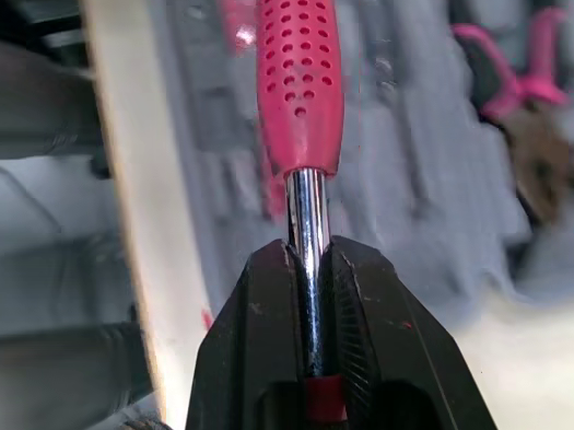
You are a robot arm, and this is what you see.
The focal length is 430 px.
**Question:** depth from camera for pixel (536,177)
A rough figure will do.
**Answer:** Roughly 8 inches from the viewpoint.

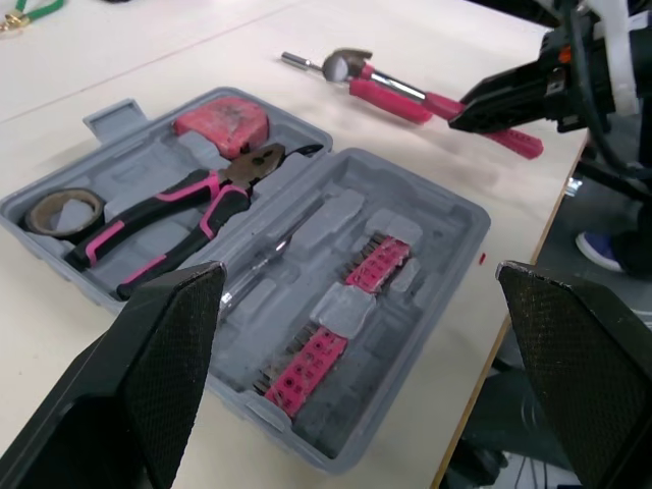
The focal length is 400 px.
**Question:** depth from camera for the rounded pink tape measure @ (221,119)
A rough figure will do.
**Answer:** Roughly 12 inches from the viewpoint.

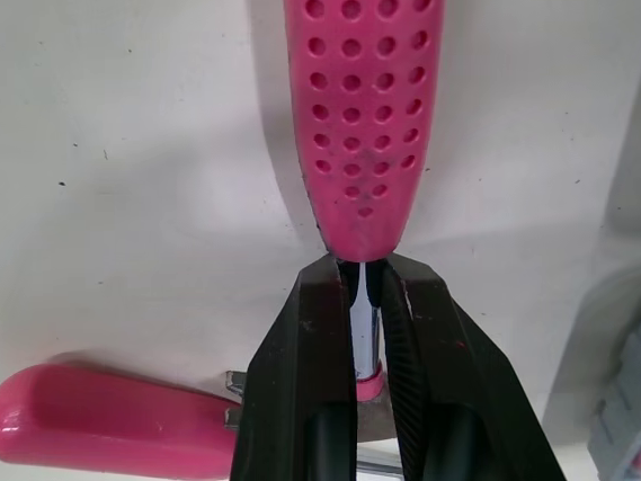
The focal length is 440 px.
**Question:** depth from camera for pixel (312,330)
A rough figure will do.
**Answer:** Roughly 3 inches from the viewpoint.

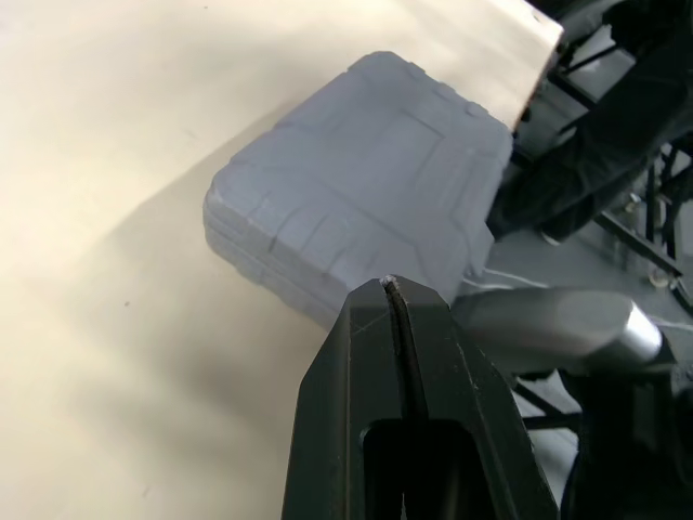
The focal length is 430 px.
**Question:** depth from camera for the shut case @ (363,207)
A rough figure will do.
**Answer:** Roughly 8 inches from the viewpoint.

